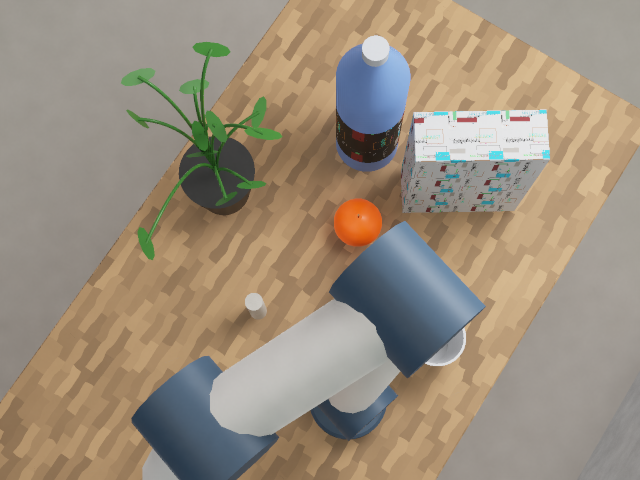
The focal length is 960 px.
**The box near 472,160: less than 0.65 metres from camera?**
no

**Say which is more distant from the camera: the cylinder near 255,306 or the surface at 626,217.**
the surface at 626,217

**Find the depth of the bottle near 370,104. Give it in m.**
roughly 1.11 metres

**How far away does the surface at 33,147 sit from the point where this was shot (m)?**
roughly 2.31 metres

